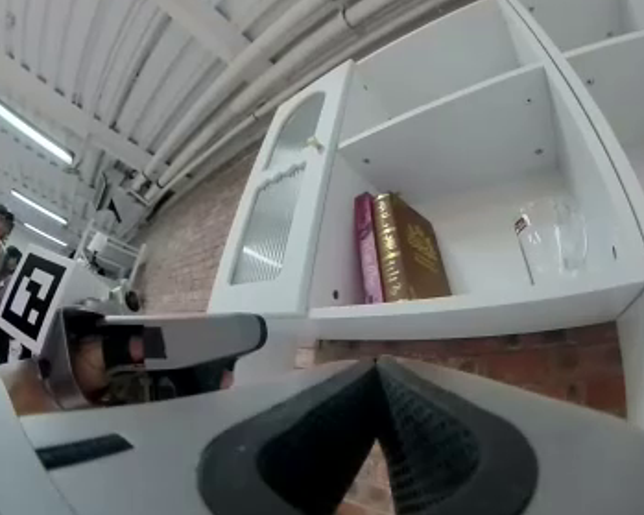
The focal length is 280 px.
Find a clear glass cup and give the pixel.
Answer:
(550, 237)

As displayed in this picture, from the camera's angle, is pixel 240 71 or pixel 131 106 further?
pixel 131 106

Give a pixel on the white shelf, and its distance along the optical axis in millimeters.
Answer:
[523,307], 236 millimeters

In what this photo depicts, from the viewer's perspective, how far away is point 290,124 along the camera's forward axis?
2.361ft

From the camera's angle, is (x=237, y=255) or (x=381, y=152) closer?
(x=381, y=152)

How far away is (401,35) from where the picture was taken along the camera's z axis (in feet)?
3.36

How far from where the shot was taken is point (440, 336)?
18.73 inches

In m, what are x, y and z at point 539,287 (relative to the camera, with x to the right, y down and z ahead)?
(0.197, 0.033, 0.210)

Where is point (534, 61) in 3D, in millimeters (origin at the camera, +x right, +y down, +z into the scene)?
(335, -315, 301)

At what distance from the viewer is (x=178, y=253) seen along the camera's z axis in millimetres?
2100

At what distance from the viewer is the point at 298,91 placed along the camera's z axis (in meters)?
1.44

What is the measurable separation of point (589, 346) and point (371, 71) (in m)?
0.80

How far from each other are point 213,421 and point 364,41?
1.48 meters

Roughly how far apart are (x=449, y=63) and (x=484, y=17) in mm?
146

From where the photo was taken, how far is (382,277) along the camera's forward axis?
0.43 metres

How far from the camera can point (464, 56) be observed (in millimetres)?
522

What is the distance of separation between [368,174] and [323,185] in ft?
0.47

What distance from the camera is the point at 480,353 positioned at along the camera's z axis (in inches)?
19.10

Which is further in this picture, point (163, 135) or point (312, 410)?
point (163, 135)
